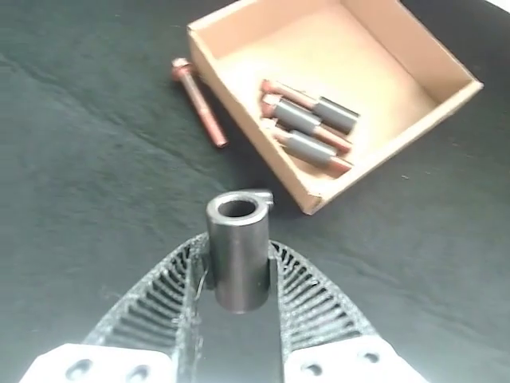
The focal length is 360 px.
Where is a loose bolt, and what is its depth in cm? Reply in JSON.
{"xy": [200, 104], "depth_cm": 29.9}
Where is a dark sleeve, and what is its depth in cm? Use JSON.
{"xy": [237, 272], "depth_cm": 12.0}
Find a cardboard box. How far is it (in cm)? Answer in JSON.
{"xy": [319, 56], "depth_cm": 33.5}
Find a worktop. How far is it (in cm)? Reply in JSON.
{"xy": [96, 183], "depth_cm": 27.8}
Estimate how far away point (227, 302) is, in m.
0.128
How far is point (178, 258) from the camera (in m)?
0.115
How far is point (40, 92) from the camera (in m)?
0.305
